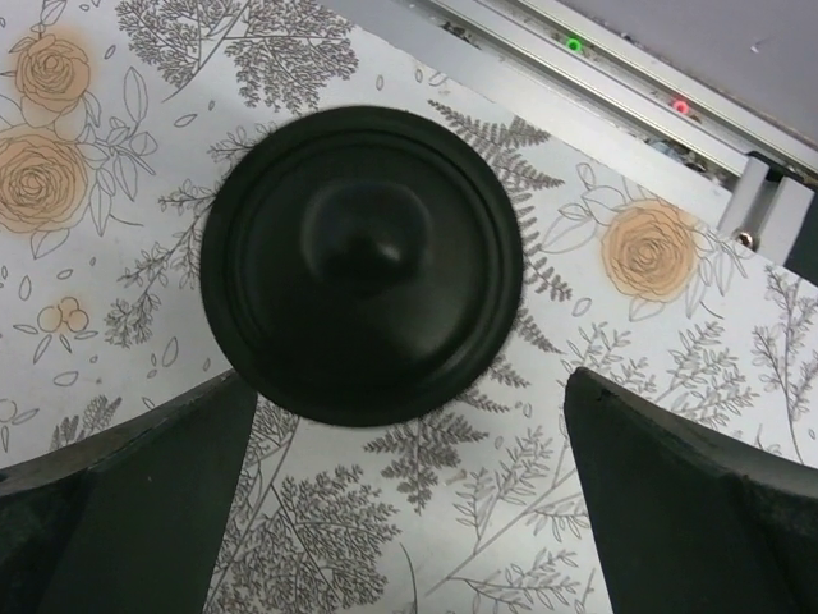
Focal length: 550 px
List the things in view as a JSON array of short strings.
["round black lid-like object", "two dark gripper fingers", "white surface with a floral and leaf print", "metal rail", "small green light", "small red light"]
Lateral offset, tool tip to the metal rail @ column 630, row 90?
98 millimeters to the right
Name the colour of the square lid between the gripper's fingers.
The lid-like object is round, and black.
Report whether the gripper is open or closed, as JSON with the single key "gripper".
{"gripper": "open"}
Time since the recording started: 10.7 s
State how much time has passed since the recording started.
10.7 seconds have passed since the recording started.
